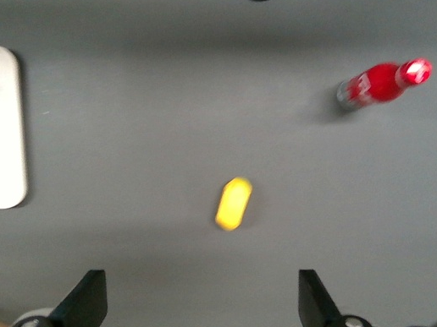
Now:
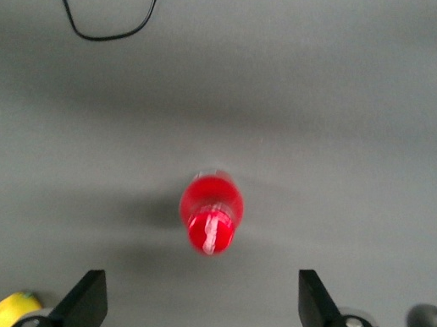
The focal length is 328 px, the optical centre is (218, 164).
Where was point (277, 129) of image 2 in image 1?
[390, 43]
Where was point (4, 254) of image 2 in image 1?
[219, 154]
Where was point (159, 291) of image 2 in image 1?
[324, 165]
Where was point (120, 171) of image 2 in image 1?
[289, 86]
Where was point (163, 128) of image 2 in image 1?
[314, 53]
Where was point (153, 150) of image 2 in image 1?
[309, 69]
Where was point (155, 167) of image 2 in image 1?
[312, 81]
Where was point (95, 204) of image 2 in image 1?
[275, 111]
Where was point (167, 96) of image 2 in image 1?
[314, 31]
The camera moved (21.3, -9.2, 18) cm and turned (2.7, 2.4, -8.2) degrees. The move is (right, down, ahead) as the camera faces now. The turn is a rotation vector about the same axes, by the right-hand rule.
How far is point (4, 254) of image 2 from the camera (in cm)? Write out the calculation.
Match in image 1: (219, 154)
Lens distortion: small
Without the rotation = (219, 154) rotated by (-2.7, -2.4, 8.2) degrees = (206, 169)
Disparity in x = 206 − 4 = 202 px
Pixels from centre = 206 − 218 = -12 px
Depth = (focal length × move right − pixels from centre × move ahead) ÷ disparity = (328 × 21.3 − (-12) × 18) ÷ 202 = (6986.4 − (-216)) ÷ 202 = 7202.4 ÷ 202 = 35.7 cm
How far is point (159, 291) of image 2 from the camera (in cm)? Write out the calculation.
Match in image 1: (324, 165)
Lens distortion: small
Without the rotation = (324, 165) rotated by (-2.7, -2.4, 8.2) degrees = (307, 194)
Disparity in x = 307 − 159 = 148 px
Pixels from centre = 307 − 218 = 89 px
Depth = (focal length × move right − pixels from centre × move ahead) ÷ disparity = (328 × 21.3 − 89 × 18) ÷ 148 = (6986.4 − 1602) ÷ 148 = 5384.4 ÷ 148 = 36.4 cm
